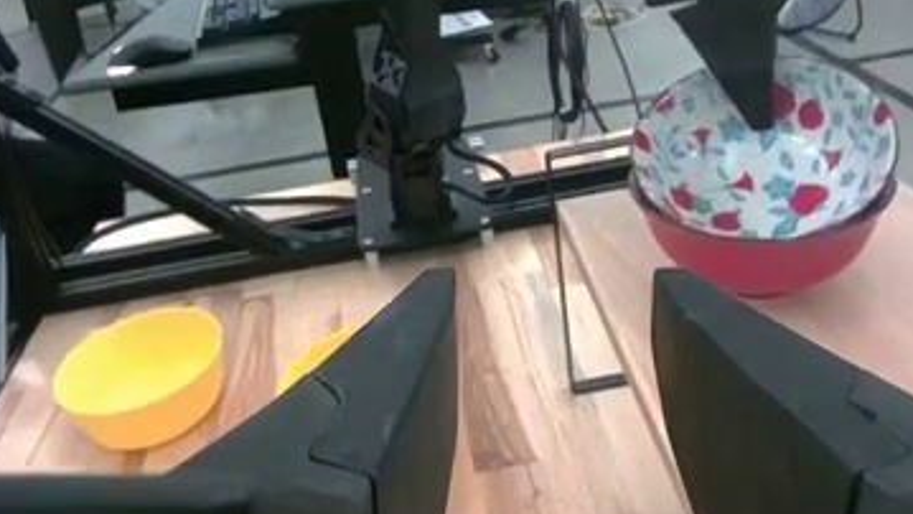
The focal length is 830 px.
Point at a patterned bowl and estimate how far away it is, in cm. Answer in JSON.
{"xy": [746, 184], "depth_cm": 41.6}
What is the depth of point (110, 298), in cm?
75.6
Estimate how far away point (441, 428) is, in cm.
8.6
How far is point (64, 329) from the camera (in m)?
0.728
